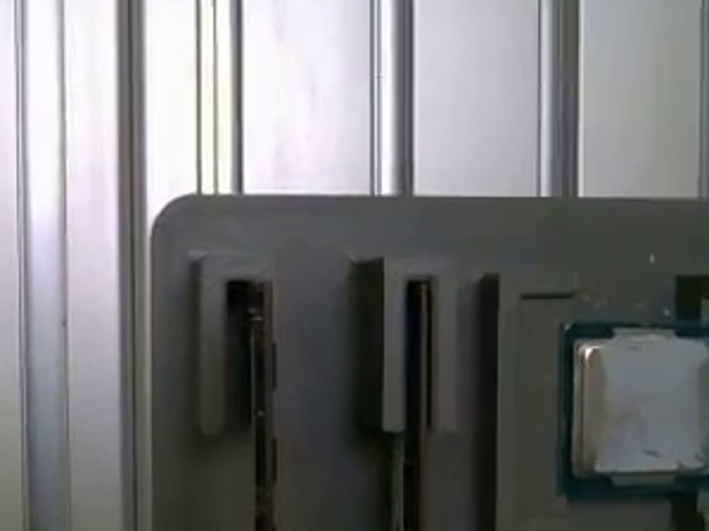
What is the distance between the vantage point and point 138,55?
0.678ft

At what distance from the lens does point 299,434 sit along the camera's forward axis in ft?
0.659

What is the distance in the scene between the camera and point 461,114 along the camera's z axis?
0.223 m

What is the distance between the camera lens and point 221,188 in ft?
0.685

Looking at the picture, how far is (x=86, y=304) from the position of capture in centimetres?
20.0

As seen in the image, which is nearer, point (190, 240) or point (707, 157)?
point (190, 240)

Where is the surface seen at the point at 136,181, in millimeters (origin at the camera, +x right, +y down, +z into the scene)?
(-48, -19, 205)

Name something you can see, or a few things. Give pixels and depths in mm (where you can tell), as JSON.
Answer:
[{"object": "square silver chip", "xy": [648, 404], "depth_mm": 209}, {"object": "ram", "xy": [259, 444]}, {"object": "gray tray", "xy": [337, 254], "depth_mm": 206}]

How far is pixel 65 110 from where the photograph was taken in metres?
0.202

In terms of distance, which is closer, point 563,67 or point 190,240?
point 190,240

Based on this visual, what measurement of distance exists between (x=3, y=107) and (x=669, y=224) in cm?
15.0

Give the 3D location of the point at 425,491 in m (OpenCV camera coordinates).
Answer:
(0.014, 0.046, 0.191)

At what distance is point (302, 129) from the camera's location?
21.4cm

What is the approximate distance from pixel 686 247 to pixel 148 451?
0.421 ft

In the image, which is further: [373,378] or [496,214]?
[496,214]

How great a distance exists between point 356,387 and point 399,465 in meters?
0.019

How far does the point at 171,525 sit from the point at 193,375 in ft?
0.108

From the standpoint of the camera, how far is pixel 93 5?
0.672 feet
